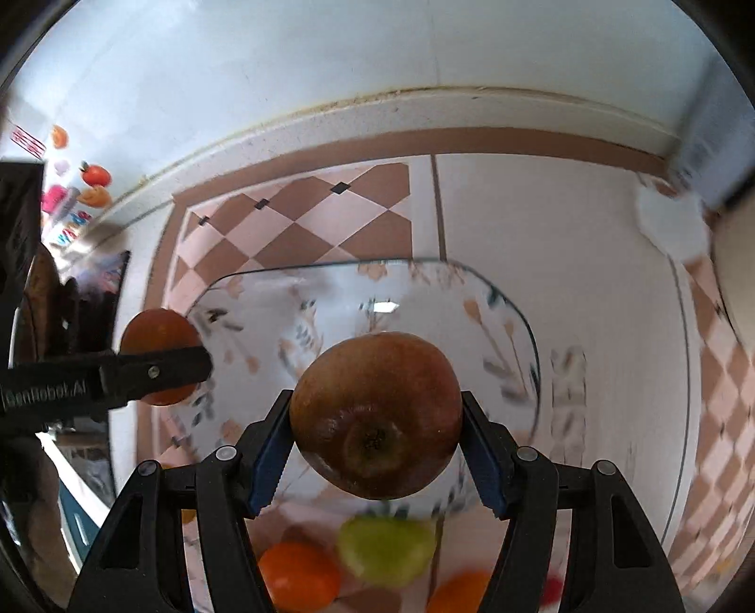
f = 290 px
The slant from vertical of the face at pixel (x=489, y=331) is 54 degrees.
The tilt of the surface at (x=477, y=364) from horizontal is 12 degrees.
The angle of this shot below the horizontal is 70 degrees.
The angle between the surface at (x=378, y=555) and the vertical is 72 degrees.
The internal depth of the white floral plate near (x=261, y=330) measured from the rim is 2cm.
